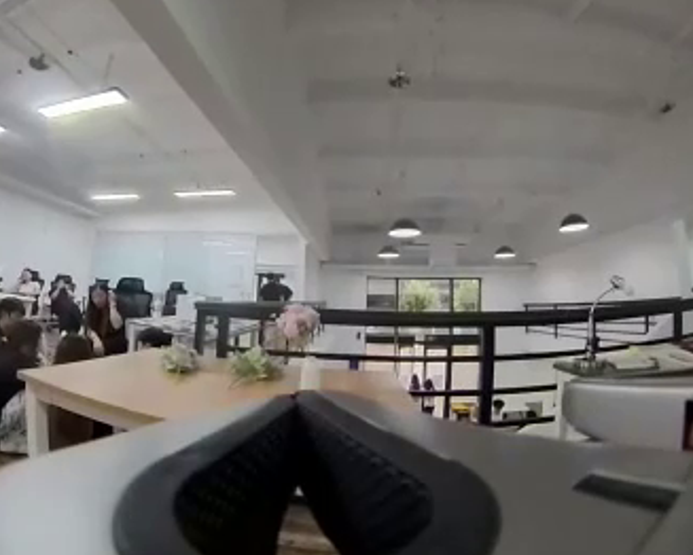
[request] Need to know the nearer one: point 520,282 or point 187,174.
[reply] Point 187,174.
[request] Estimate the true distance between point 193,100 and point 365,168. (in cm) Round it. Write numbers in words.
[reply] Four hundred thirty-seven centimetres.
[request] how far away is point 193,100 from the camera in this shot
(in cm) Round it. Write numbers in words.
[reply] One hundred forty-five centimetres.
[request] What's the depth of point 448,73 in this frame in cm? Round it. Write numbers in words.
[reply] Three hundred twenty-three centimetres.
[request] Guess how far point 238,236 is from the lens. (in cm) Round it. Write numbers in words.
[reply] Five hundred sixty-nine centimetres.
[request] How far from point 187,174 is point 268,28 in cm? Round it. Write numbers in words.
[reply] Four hundred sixty-four centimetres.
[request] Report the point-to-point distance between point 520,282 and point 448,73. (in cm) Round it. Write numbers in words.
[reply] Five hundred thirty-four centimetres.
